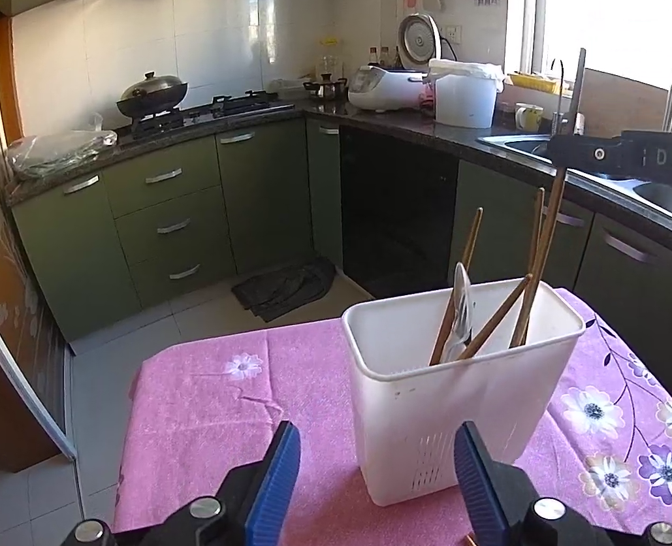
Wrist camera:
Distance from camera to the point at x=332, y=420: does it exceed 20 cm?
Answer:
yes
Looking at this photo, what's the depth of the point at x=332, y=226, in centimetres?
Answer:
Maybe 176.1 cm.
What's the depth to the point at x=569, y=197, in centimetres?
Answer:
It's 72.4 cm away.
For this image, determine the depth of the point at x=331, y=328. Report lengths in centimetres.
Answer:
I'd say 47.0 cm.
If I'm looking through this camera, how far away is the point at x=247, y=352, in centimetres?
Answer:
I'd estimate 44.1 cm.
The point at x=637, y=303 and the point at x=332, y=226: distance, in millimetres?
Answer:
Around 1305 mm.
